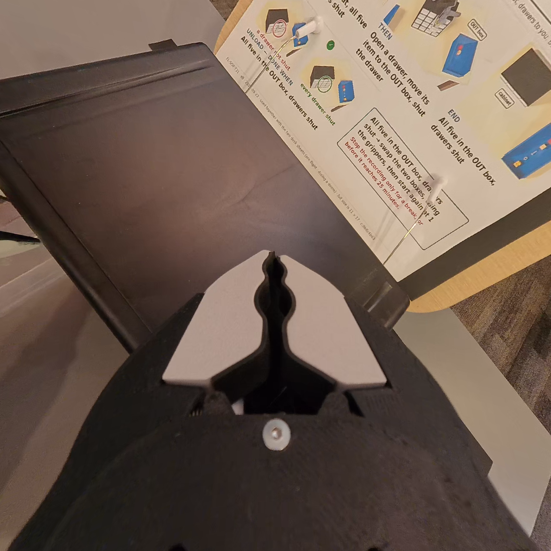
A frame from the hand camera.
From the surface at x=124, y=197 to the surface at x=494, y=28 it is 10.8 inches.
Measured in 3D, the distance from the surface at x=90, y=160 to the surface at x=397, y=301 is 8.4 inches.
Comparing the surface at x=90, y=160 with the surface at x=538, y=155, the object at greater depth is the surface at x=538, y=155.
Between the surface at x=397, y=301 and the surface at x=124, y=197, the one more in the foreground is the surface at x=124, y=197.
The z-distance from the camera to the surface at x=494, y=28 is 6.4 inches.
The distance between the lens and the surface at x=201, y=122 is 6.2 inches.
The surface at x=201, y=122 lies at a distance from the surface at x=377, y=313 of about 7.0 inches.
